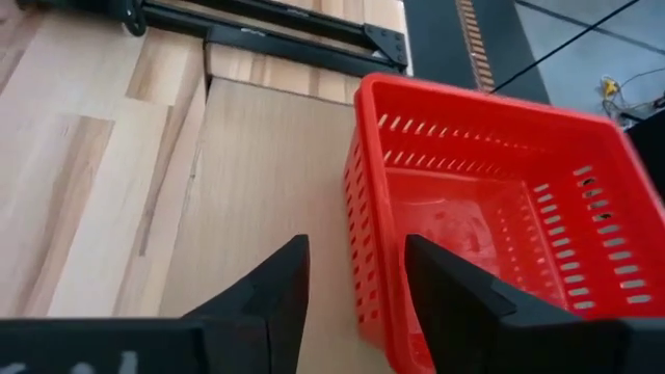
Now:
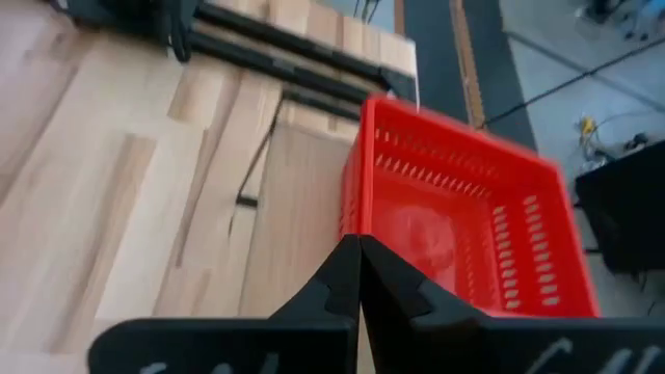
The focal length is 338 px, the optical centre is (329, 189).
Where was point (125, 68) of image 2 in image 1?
[76, 48]
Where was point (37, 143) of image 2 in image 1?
out of view
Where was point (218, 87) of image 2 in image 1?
[183, 61]
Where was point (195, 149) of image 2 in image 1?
[158, 127]
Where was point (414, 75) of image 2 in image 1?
[403, 32]
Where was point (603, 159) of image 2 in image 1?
[629, 122]
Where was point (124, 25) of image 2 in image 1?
[69, 1]
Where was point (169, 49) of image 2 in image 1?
[123, 25]
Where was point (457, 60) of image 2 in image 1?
[461, 34]
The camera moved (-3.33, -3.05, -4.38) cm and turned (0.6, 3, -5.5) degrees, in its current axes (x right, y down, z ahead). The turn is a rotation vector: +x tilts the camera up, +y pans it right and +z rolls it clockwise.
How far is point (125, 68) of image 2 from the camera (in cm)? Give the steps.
Match in image 1: (76, 48)
Lens distortion: small
Corrected for the turn = (76, 48) rotated by (-0.6, -3, 5.5) degrees = (64, 21)
Parallax in x = 64 - 125 = -61 px
Pixels from centre = 64 - 329 = -265 px
Depth = (focal length * move right - pixels from centre * move ahead) / parallax = (338 * (-3.33) - (-265) * (-4.38)) / (-61) = (-1125.54 - 1160.7) / (-61) = -2286.24 / (-61) = 37.5 cm
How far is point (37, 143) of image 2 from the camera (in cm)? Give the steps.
Match in image 1: out of view, so can't triangulate
Estimated depth ≈ 30.7 cm
